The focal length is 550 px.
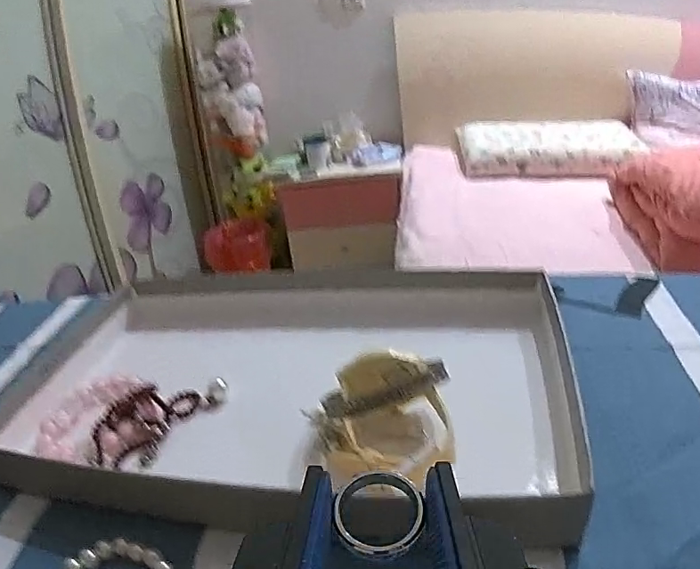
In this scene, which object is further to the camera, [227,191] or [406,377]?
[227,191]

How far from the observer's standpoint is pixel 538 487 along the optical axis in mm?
227

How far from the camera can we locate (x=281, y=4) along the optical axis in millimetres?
2035

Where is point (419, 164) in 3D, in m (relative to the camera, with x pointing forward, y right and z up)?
(1.974, 0.248, 0.442)

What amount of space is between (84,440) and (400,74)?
6.575 feet

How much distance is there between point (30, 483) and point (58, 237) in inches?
52.95

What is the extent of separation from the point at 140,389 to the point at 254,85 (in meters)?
1.960

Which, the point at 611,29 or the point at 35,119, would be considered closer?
the point at 35,119

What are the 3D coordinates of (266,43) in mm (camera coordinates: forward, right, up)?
(2112, -350, 1004)

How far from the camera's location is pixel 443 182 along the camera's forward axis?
173.6cm

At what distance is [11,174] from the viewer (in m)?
1.210

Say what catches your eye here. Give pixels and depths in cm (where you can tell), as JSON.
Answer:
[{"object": "silver ring", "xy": [380, 519]}, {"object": "pearl bracelet", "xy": [109, 560]}, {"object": "grey tray", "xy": [568, 389], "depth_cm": 25.4}]

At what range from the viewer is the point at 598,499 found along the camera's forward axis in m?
0.215

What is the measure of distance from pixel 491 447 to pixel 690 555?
0.112 metres

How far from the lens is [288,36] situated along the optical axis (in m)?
2.089

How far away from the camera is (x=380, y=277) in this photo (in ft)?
1.266

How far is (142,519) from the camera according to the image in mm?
238

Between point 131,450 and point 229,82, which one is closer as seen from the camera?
point 131,450
